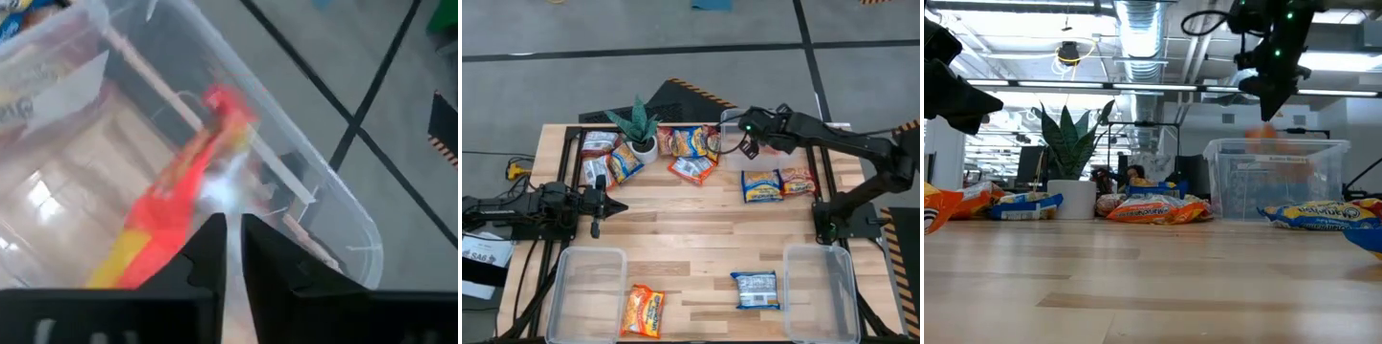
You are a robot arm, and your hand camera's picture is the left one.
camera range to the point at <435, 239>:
231.1 cm.
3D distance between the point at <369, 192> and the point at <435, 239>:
72.7 cm.
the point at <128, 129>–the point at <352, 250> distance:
22.2 cm.
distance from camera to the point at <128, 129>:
28.7 cm.
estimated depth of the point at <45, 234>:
24.4 cm.
